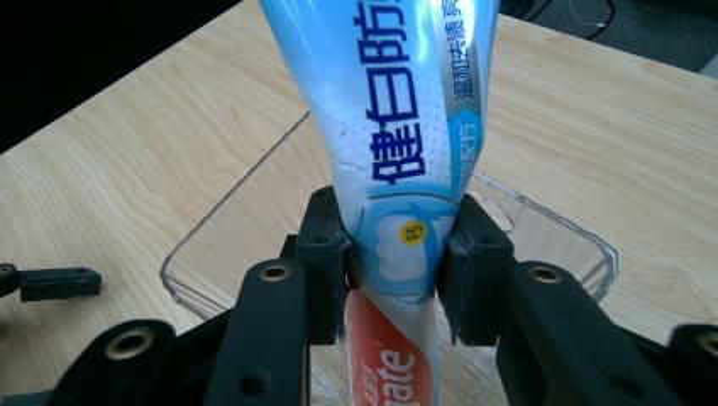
depth of the blue-and-white toothpaste tube near (398, 127)
Answer in a sentence. Seen from the camera, the blue-and-white toothpaste tube near (398, 127) lies at a depth of 2.8 inches.
Say which is nearer to the lens: the red toothpaste tube near (392, 359) or the spot at pixel (627, 205). Answer in a sentence. Checking the red toothpaste tube near (392, 359) against the spot at pixel (627, 205), the one with less depth is the red toothpaste tube near (392, 359).
Does the spot at pixel (420, 193) lie farther from the camera than the spot at pixel (515, 22)? Yes or no? no
